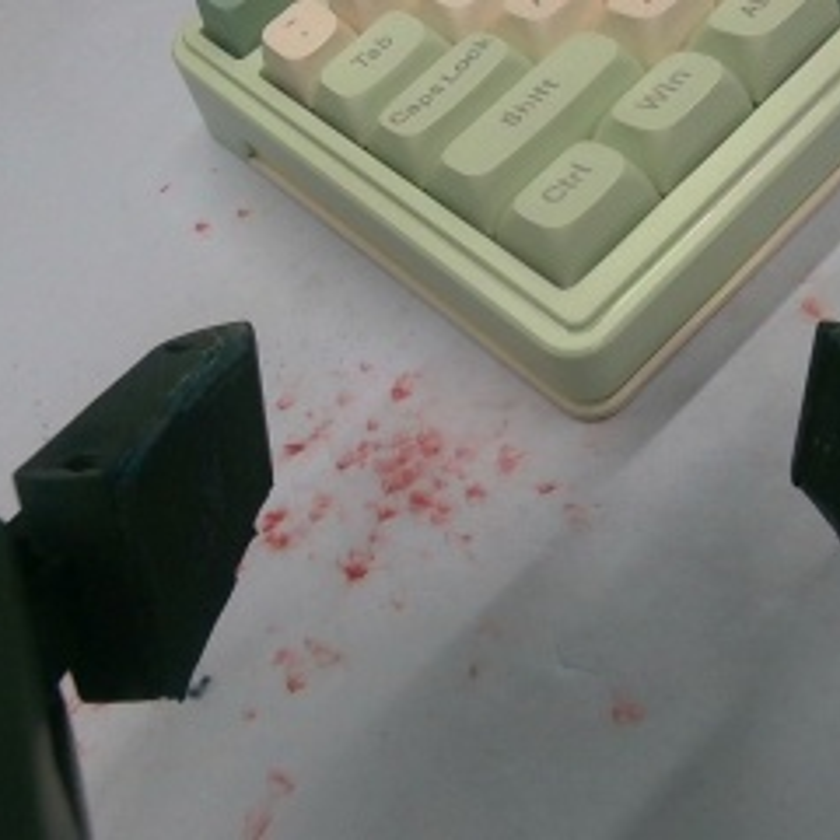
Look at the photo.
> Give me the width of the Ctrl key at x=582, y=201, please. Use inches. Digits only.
0.9
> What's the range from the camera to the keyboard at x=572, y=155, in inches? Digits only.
4.9
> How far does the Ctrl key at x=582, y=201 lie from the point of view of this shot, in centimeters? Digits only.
11.9
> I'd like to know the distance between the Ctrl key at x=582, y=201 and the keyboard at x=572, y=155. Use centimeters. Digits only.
1.1
